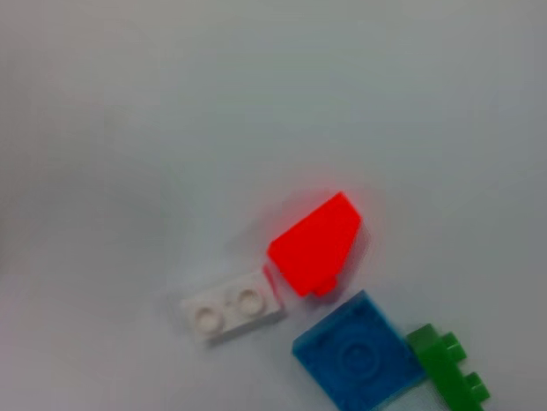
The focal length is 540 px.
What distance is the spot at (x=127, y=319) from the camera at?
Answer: 191 mm
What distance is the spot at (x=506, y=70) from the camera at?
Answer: 169 mm
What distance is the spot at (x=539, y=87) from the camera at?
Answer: 169 mm
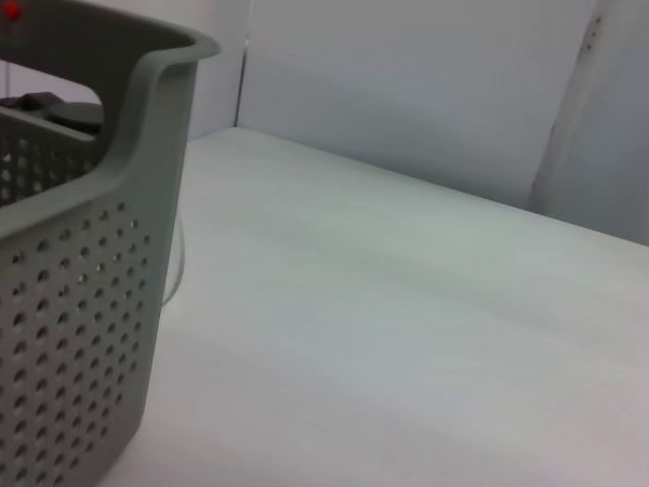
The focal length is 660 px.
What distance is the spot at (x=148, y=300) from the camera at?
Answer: 275 mm
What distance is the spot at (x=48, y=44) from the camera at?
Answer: 308 mm
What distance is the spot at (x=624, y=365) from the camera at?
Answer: 482 mm
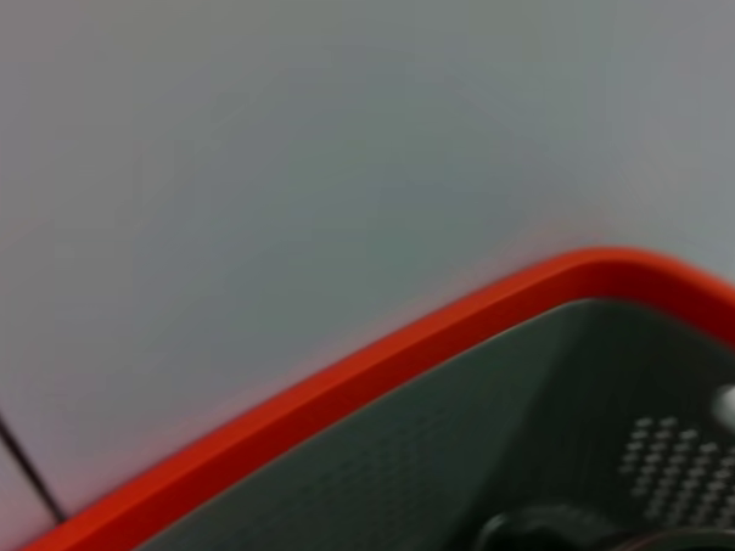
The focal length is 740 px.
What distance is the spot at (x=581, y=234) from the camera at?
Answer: 343 mm
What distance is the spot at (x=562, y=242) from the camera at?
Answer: 337 mm
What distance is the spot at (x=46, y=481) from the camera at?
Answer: 235 mm
